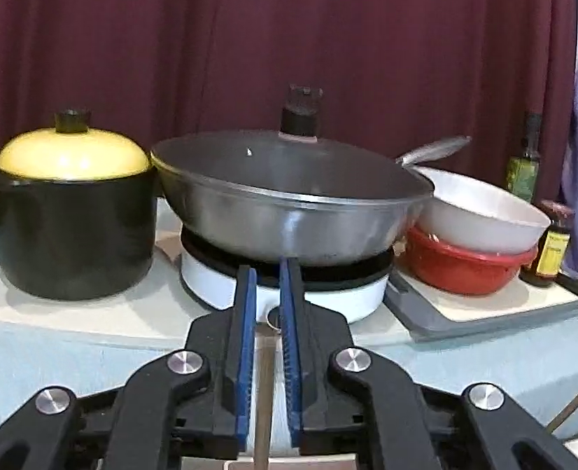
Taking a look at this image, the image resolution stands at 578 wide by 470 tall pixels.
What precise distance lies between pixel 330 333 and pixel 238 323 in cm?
2.1

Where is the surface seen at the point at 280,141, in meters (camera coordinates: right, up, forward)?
(-0.009, 0.102, 0.465)

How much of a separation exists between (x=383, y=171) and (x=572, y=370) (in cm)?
38.8

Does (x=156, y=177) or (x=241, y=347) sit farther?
(x=156, y=177)

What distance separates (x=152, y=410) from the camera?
0.215ft

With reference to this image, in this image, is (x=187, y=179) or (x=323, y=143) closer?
(x=187, y=179)

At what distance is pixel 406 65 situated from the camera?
33.00 inches

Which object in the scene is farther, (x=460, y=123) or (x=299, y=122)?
(x=460, y=123)

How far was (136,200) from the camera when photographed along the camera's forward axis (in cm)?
45.8

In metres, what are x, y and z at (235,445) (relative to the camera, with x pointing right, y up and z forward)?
(-0.009, -0.036, 0.067)

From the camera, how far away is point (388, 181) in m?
0.439

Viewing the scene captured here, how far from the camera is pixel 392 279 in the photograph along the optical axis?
59.2cm

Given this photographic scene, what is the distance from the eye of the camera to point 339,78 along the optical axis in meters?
0.829

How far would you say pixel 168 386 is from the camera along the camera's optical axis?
72mm

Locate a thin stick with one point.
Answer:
(263, 407)

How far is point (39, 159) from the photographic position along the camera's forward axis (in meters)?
0.389

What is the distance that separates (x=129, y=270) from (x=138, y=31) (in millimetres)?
494
